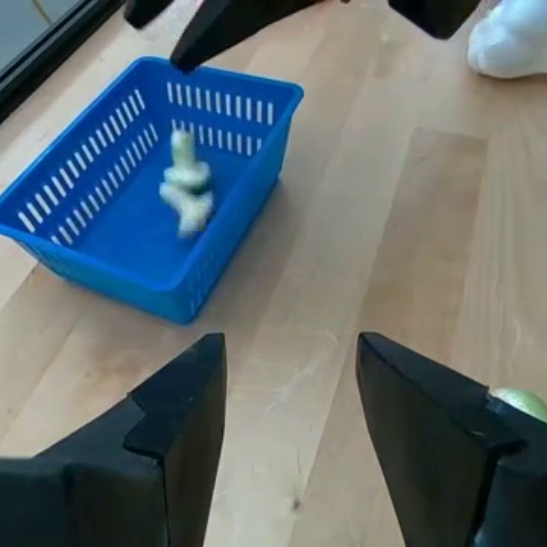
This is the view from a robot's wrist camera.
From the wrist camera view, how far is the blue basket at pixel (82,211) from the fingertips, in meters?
0.218 m.
